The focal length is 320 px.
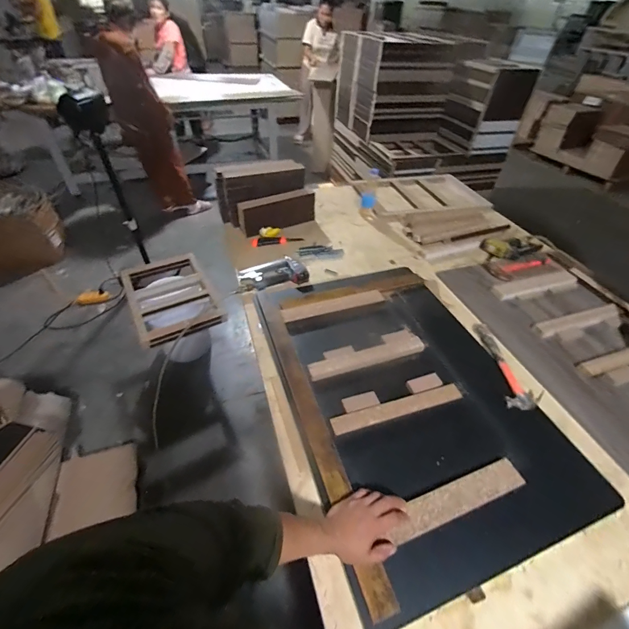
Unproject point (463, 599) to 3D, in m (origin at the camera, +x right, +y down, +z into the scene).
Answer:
(0.240, 0.458, 0.521)

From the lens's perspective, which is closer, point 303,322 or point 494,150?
point 303,322

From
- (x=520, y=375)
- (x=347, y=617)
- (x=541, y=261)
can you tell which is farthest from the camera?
(x=541, y=261)

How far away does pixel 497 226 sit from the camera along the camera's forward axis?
1384 mm

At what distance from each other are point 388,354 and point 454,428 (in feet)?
0.741

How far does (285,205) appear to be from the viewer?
4.292 ft

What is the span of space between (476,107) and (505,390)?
7.230 feet

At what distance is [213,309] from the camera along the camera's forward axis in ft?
5.181

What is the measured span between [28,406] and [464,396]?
5.524ft

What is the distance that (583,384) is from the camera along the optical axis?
82.1 centimetres

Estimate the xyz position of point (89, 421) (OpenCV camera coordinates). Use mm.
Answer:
(-1131, 536, 1632)

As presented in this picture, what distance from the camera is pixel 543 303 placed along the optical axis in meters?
1.018

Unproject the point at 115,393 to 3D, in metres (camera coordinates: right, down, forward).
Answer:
(-1.063, 0.420, 1.732)

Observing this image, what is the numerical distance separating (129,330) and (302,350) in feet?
5.187

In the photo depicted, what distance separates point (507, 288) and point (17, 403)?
193.3cm

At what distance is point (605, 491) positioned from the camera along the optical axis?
0.645 metres

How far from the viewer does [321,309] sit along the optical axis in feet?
3.150

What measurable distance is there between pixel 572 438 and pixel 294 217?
1.140 meters

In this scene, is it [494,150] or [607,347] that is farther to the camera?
[494,150]

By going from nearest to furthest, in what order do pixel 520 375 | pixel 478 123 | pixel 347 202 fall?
pixel 520 375 < pixel 347 202 < pixel 478 123

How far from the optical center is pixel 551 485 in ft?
2.113

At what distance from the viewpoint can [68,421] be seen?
1483 mm

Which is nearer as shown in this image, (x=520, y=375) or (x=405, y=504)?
(x=405, y=504)
